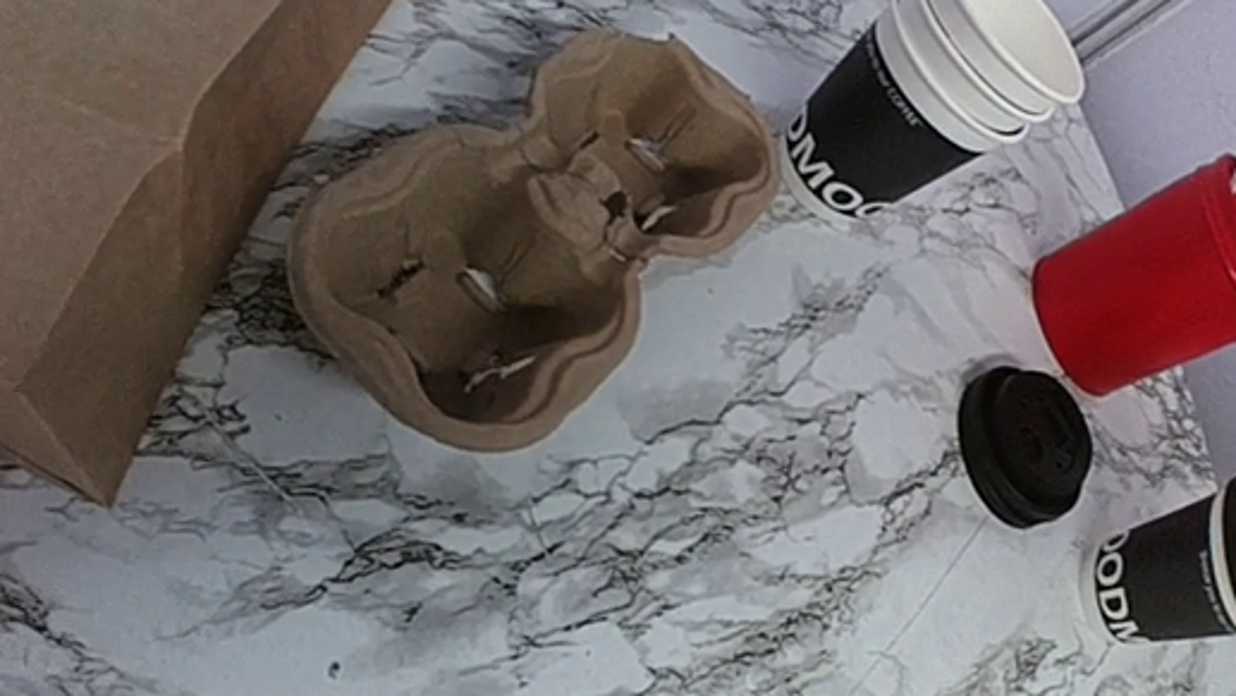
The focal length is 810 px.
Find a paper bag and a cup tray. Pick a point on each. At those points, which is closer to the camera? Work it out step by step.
Paper bag: pixel (113, 77), depth ≈ 13.3 cm
Cup tray: pixel (529, 247), depth ≈ 28.0 cm
Compare the depths: 13.3 < 28.0
Closer to the camera: paper bag
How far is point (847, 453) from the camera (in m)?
0.360
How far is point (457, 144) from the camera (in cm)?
26.3
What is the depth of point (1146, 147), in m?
0.680
